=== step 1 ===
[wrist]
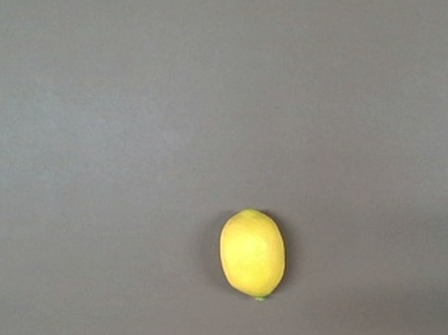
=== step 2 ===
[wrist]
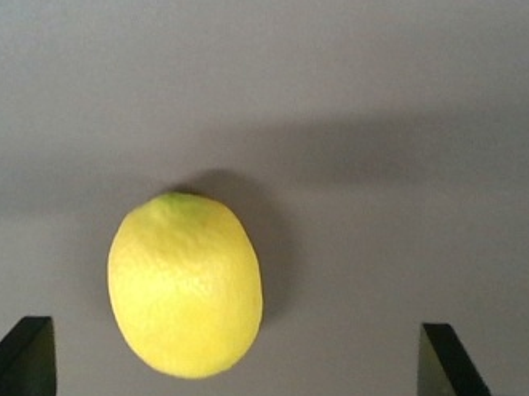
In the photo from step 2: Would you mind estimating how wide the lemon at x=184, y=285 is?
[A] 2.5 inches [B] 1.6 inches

[A] 2.5 inches

